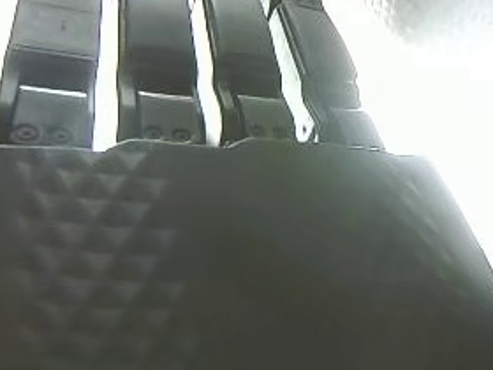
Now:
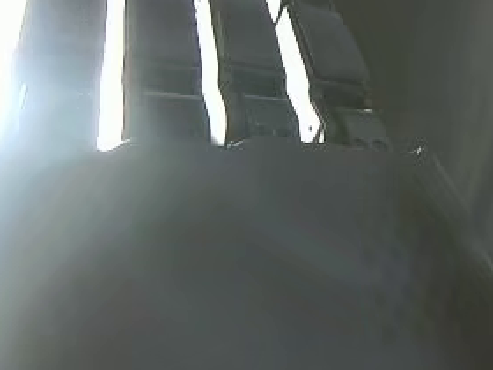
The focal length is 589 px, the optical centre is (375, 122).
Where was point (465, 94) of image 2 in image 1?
out of view
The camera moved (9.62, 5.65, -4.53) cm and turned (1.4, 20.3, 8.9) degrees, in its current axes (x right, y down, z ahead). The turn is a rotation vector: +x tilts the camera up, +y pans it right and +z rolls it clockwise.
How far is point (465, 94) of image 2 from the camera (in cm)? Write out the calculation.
In image 1: out of view, so can't triangulate
Estimated depth ≈ 102.3 cm
